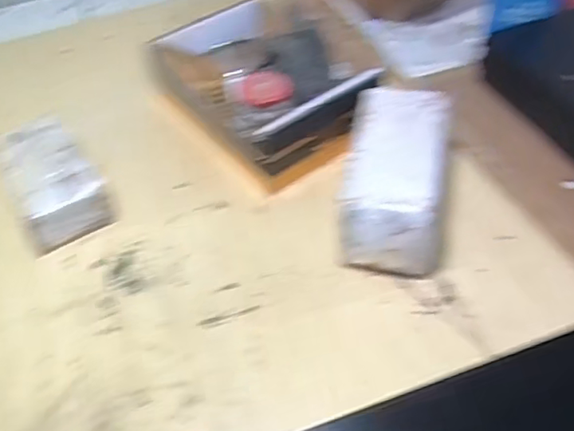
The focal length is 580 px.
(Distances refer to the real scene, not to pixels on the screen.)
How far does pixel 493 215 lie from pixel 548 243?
0.070m

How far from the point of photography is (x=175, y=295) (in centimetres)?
66.8

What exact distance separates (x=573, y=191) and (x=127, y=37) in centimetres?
85.1

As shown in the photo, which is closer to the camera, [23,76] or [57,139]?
[57,139]

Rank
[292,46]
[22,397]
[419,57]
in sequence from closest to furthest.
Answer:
[22,397] → [292,46] → [419,57]

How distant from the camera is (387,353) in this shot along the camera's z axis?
58.2cm

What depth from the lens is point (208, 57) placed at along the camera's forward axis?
871 mm

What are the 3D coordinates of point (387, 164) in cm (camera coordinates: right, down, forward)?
(10.9, -5.6, 63.6)

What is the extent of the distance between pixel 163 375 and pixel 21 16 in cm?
99.2

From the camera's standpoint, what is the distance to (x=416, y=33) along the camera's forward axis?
41.23 inches

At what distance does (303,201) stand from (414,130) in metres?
0.175

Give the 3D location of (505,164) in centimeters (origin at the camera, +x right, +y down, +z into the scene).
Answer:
(29.3, -6.9, 79.3)

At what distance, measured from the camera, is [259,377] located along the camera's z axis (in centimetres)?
58.5

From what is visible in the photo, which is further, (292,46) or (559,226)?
(292,46)

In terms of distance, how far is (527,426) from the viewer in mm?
540

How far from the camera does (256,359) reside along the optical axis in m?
0.598

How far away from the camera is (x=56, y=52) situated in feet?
3.618

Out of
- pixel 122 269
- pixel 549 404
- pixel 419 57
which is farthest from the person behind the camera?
pixel 419 57

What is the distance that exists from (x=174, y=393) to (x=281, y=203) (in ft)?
0.937

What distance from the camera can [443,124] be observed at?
0.682m

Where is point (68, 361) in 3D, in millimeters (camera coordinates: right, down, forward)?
(-233, 156, 610)

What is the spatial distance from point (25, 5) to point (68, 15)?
0.119m

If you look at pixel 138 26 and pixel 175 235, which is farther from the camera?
pixel 138 26
